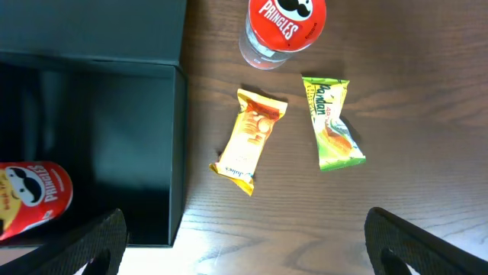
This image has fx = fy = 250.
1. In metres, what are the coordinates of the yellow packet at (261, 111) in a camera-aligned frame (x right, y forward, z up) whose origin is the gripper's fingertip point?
(0.025, 0.206, 0.064)
